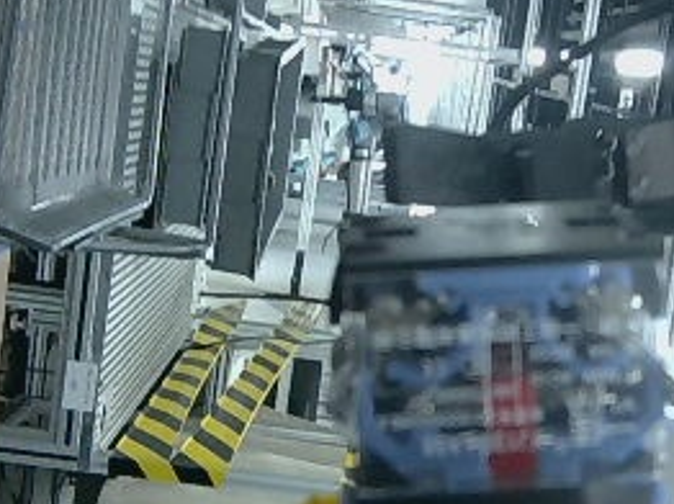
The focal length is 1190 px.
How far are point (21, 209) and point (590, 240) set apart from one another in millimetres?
669

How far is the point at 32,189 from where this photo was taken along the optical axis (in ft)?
2.525

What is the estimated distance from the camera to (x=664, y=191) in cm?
30.6

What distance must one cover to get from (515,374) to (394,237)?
20 millimetres

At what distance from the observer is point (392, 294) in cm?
12.2

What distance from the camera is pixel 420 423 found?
0.403 ft

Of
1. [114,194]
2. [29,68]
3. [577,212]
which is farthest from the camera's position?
[114,194]

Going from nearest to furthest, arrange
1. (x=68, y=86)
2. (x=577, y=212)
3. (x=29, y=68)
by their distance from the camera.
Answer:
(x=577, y=212), (x=29, y=68), (x=68, y=86)

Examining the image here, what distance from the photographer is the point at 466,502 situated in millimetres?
124

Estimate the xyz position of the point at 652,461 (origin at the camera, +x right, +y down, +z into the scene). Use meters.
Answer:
(0.033, 0.022, 0.122)

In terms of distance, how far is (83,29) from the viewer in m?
0.816

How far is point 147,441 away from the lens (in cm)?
221.2

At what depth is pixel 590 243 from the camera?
0.122 meters

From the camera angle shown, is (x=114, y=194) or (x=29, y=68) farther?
(x=114, y=194)

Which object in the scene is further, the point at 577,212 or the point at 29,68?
the point at 29,68

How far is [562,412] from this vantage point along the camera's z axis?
0.400 ft

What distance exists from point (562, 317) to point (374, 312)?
0.019 meters

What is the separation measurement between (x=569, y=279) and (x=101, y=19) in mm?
779

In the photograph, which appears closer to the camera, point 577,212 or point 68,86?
point 577,212

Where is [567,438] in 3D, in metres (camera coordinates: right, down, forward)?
(0.024, 0.019, 0.122)

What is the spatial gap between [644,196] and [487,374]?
202 millimetres

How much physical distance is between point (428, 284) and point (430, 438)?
0.016 metres

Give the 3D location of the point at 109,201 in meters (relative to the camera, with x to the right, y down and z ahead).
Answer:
(-0.170, -0.038, 0.905)
